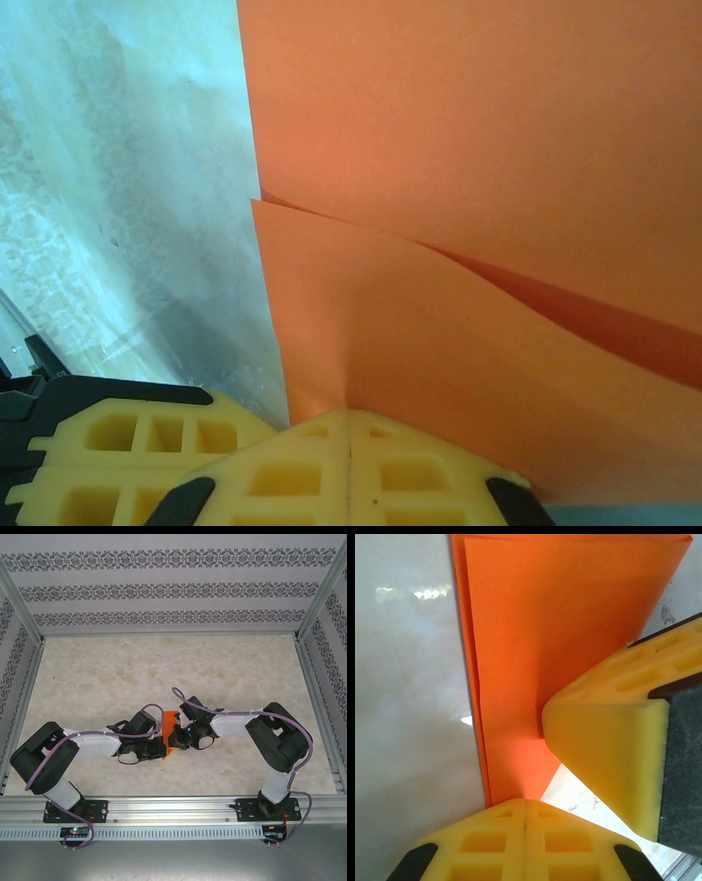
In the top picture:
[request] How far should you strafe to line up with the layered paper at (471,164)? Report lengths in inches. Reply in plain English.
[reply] With respect to the gripper tips, the lateral displacement of the layered paper at (471,164) is 0.6 inches to the right.
